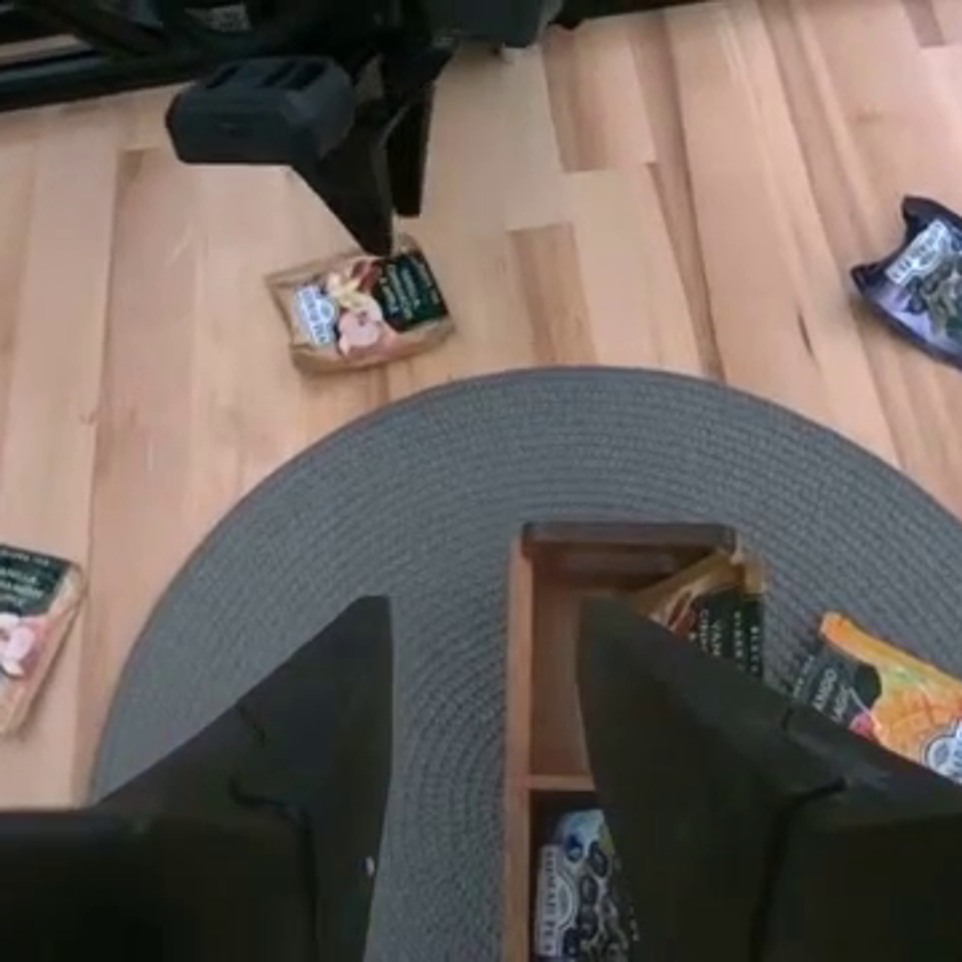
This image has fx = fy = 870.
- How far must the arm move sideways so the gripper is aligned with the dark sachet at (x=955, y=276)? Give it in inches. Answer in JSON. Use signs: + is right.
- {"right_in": 8.8}
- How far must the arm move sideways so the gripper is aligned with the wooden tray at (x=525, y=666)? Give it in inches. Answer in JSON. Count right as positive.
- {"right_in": 1.1}
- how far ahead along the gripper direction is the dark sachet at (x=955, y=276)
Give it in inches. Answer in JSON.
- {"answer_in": 11.2}
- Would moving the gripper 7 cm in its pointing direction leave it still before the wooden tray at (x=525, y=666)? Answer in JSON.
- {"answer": true}
